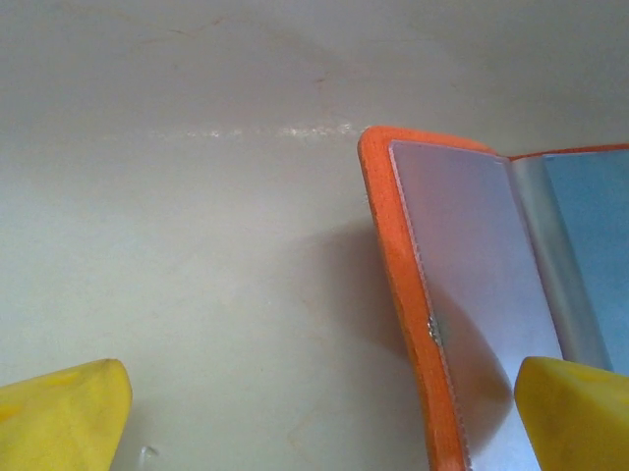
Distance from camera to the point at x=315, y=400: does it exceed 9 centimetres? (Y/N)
Y.

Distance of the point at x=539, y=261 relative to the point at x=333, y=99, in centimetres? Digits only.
8.9

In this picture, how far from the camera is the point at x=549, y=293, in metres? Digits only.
0.123

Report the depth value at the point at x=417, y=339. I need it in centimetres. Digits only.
8.4

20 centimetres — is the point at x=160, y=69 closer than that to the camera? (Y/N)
Y.

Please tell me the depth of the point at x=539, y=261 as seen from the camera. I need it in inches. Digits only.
5.0

